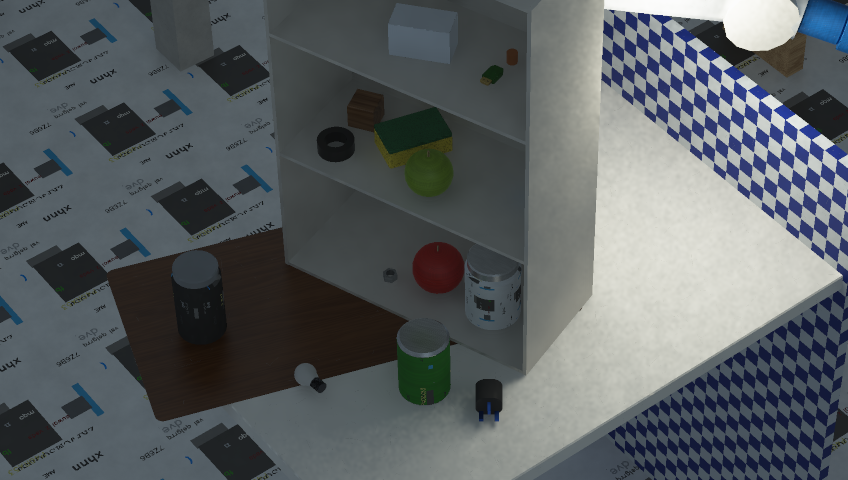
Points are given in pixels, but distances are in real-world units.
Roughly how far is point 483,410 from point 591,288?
0.911 feet

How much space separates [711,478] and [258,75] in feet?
4.89

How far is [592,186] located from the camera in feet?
11.56

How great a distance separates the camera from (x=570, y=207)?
3480mm

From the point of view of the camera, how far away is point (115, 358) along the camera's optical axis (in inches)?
187.07

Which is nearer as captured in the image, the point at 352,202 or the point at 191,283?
the point at 191,283

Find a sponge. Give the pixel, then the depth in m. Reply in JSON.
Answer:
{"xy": [412, 136], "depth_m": 3.554}

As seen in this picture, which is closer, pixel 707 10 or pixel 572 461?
pixel 707 10

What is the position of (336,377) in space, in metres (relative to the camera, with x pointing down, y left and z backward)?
(0.196, 0.125, -3.594)

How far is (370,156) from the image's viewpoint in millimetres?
3578

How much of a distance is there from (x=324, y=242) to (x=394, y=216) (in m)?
0.12

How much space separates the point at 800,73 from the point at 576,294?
1.79 m

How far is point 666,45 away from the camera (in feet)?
12.54

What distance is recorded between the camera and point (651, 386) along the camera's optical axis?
3.57 m

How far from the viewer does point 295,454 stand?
349.6cm

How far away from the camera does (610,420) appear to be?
3530 mm

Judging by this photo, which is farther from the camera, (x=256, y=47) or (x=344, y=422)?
(x=256, y=47)

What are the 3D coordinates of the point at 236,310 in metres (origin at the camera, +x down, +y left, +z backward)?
(0.103, 0.275, -3.688)
